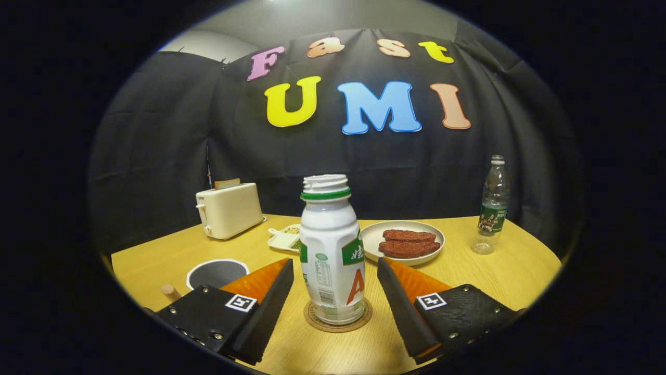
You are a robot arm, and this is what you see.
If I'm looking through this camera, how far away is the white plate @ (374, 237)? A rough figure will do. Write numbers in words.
Forty centimetres.
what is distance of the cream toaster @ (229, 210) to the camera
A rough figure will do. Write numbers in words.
Forty-nine centimetres.
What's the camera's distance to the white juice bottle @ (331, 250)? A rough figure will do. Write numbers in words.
Twelve centimetres.
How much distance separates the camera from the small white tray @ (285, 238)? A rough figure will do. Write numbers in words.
Forty-five centimetres.
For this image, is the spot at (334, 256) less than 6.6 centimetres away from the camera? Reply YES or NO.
NO.
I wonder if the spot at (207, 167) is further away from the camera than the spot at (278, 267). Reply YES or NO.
YES.
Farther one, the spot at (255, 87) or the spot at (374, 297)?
The spot at (255, 87).
